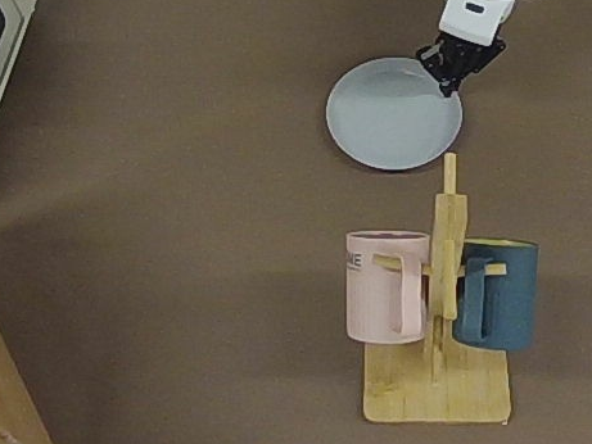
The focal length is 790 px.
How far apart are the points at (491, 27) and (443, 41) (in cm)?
10.7
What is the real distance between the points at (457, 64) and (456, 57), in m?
0.021
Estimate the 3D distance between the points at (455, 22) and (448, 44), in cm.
10.2
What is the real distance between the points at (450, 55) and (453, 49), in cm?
1.1
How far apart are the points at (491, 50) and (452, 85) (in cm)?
7.3
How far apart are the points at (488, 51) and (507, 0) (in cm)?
15.0
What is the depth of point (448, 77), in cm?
106.0
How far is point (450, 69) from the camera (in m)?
1.050
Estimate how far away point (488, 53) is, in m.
1.065
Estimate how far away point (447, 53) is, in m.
1.016
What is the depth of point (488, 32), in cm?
90.4
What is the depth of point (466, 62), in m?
1.049
